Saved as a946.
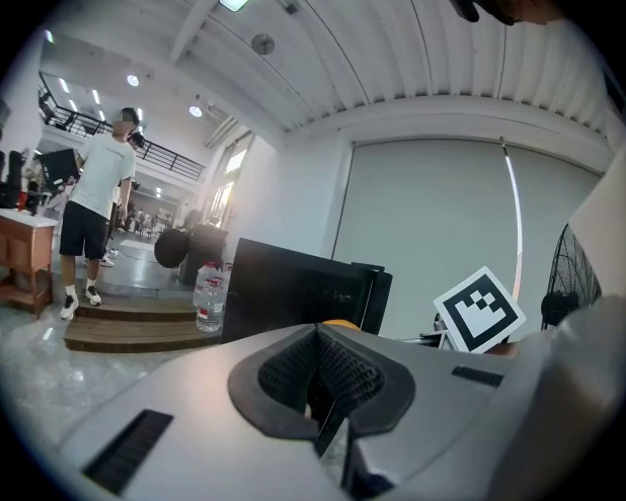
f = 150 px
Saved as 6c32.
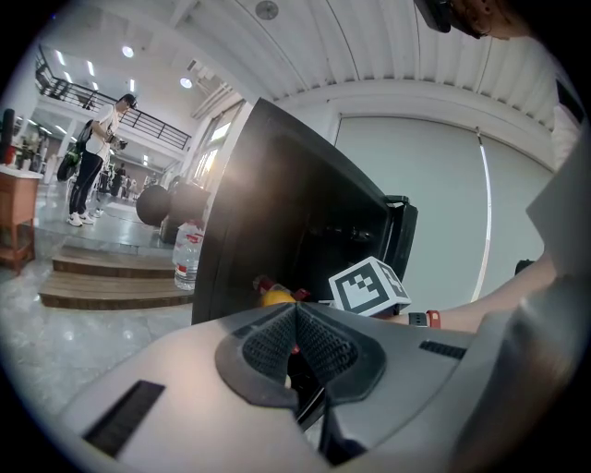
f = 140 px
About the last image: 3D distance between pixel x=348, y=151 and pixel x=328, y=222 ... 5 ft.
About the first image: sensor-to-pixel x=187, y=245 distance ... 6 ft.
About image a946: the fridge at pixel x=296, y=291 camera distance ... 1 ft.
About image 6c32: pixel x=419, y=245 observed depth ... 3 ft.
